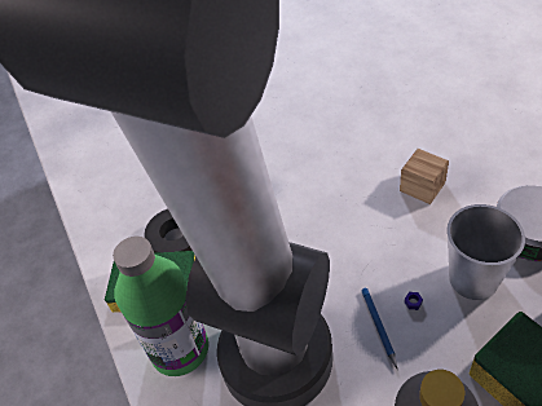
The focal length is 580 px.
Seen from the camera, the cup at (481, 243) lies at a depth of 0.603 m.
Measured from the camera, the pen at (379, 326) is 0.582 m away.
Of the spot at (414, 189) and the bottle at (158, 308), the shallower in depth is the bottle at (158, 308).
The Euclidean distance from the cup at (481, 243) to the pen at (379, 326) measures 0.140 m.
The camera's distance to the can at (541, 220) comes out to 0.606 m.
